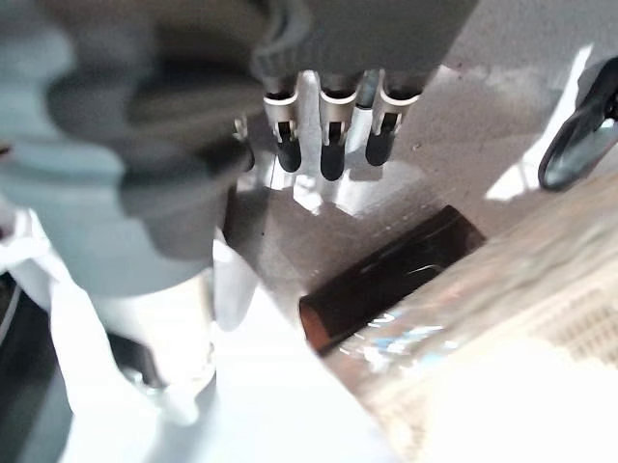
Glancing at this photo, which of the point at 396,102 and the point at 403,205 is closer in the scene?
the point at 396,102

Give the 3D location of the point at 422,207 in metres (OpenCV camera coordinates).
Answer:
(0.233, -0.070, 0.555)

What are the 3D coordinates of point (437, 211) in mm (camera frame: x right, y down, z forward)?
(261, -63, 555)

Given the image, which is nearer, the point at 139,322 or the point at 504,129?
the point at 139,322

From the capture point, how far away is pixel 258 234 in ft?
1.96

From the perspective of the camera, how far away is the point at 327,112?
0.14m

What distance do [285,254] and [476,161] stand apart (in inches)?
14.81

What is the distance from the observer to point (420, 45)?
0.219 feet

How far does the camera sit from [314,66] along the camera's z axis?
68mm

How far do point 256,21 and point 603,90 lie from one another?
0.63 m

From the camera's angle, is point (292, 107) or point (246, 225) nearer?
point (292, 107)

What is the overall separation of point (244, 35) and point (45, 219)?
0.05 m

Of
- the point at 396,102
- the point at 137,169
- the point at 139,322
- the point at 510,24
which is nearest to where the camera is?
the point at 137,169

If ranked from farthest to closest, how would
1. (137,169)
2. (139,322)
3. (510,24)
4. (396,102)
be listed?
(510,24), (396,102), (139,322), (137,169)

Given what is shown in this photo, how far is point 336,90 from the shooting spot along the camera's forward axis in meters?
0.13

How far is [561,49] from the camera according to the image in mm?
436

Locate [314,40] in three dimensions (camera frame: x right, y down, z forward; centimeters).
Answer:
(0.4, -4.1, 6.0)

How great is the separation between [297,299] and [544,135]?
0.52m

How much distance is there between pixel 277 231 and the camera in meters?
0.59

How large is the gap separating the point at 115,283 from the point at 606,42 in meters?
0.68

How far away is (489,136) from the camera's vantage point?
503 mm

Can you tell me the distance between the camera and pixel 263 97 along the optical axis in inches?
2.57

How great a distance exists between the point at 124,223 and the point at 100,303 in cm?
2.7
